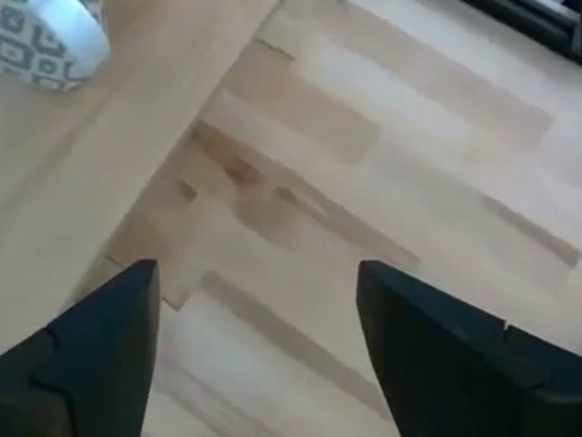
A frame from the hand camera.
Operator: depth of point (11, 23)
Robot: In this image, the depth of point (11, 23) is roughly 203 millimetres.
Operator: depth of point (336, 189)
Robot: In this image, the depth of point (336, 189) is roughly 437 millimetres.
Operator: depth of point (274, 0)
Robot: In this image, the depth of point (274, 0) is roughly 304 millimetres.
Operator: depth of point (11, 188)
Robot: In this image, the depth of point (11, 188) is roughly 277 millimetres.
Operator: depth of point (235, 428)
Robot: In this image, the depth of point (235, 428) is roughly 400 millimetres.
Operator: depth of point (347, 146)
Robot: In this image, the depth of point (347, 146) is roughly 444 millimetres.
